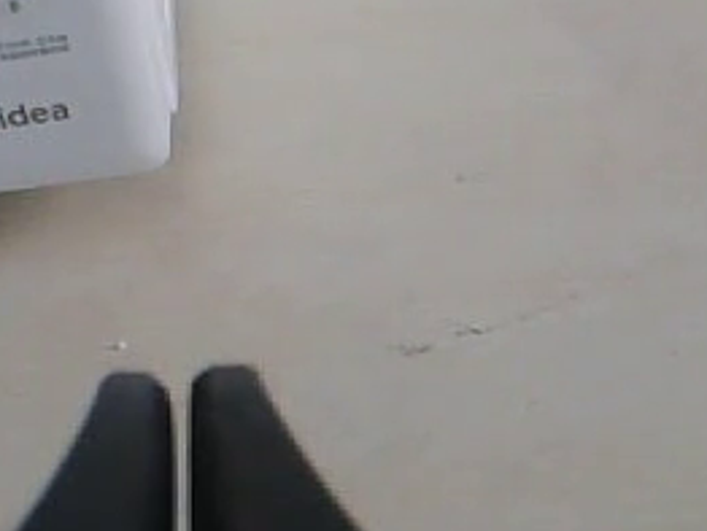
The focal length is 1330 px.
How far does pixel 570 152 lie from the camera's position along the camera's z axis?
41.3 cm

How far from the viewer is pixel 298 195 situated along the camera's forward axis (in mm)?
409

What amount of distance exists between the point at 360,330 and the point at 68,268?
0.093 meters

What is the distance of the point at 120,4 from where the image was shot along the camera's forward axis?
0.352m

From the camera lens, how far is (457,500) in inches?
12.78

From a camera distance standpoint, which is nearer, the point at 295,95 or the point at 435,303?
the point at 435,303

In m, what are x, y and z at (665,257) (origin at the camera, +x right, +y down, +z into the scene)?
(0.083, -0.003, 0.376)

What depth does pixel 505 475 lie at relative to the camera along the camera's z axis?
32.9 centimetres

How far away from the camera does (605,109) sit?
0.426 m

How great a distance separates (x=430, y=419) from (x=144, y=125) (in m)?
0.118

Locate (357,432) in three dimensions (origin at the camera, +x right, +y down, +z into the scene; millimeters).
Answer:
(1, 41, 341)

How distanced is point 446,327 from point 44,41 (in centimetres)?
13.3

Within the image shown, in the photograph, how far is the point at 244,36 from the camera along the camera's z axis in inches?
18.72

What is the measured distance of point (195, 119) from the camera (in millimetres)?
441

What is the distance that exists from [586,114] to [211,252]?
0.126 m

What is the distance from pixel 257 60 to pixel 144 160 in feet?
0.293

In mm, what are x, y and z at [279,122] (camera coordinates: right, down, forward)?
(-24, -47, 436)

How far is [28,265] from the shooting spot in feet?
1.300

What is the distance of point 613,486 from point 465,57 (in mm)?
176
